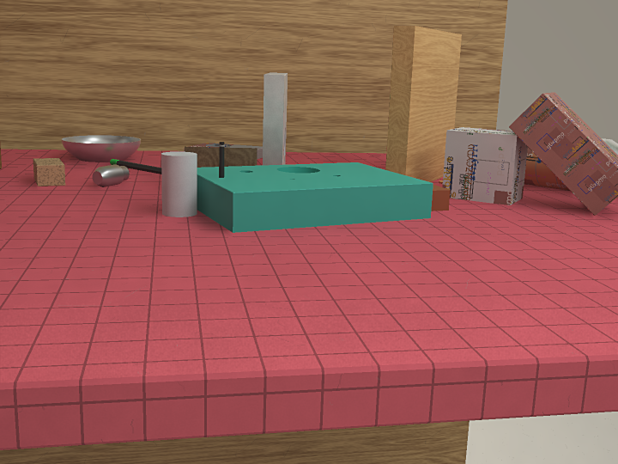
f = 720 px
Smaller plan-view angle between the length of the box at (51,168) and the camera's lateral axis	66°
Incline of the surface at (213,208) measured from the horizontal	90°
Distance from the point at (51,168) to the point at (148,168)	13cm
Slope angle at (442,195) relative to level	89°
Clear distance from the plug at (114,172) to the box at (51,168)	3cm
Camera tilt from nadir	77°
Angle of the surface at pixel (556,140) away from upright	0°
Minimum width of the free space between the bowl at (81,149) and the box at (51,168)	11cm
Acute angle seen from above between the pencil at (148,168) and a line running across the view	40°
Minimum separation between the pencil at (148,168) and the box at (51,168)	10cm
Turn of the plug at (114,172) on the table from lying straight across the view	64°
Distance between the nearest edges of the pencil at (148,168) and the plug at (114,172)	6cm
